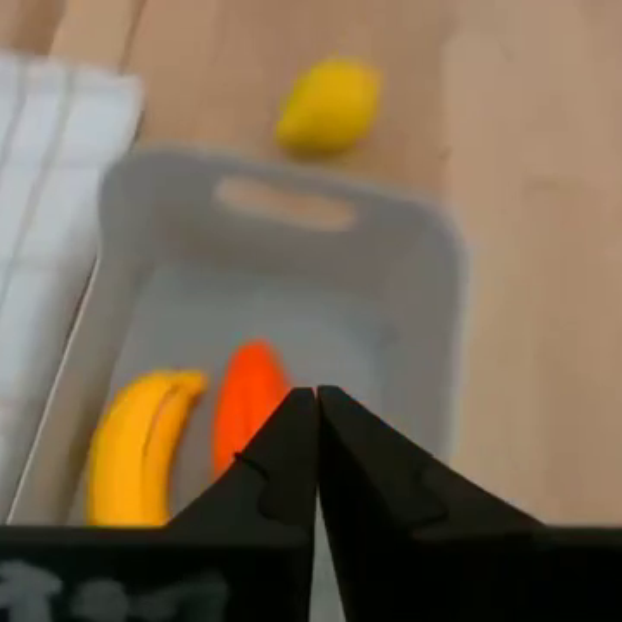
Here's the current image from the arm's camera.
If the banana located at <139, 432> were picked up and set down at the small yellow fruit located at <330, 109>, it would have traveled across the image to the right.
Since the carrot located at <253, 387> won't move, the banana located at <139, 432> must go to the right in the image to meet it.
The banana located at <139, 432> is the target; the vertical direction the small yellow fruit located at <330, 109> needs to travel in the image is down.
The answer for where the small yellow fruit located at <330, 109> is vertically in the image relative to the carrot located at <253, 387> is up.
